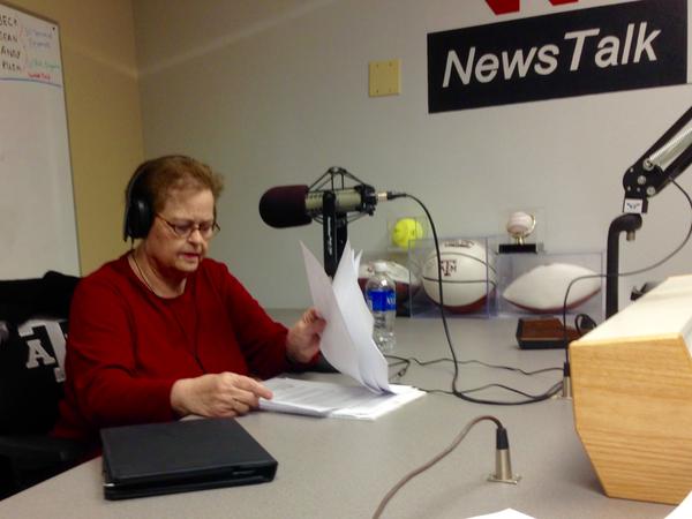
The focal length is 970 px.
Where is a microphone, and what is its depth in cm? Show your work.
Pixel: (313, 203)
Edges: (260, 209), (403, 195)
Size in pixels = √((403 − 260)² + (209 − 195)²) = 144 px
True size ≈ 29.5 cm
Distance from the camera = focal length × true size ÷ size in pixels = 970 × 29.5 ÷ 144 = 198.7 cm
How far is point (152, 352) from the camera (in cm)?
190.7
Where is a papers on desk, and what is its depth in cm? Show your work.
Pixel: (335, 399)
Edges: (260, 399), (422, 395)
Size in pixels = √((422 − 260)² + (399 − 395)²) = 162 px
True size ≈ 28.7 cm
Distance from the camera = focal length × true size ÷ size in pixels = 970 × 28.7 ÷ 162 = 171.8 cm
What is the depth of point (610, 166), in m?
2.602
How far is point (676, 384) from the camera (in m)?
1.208
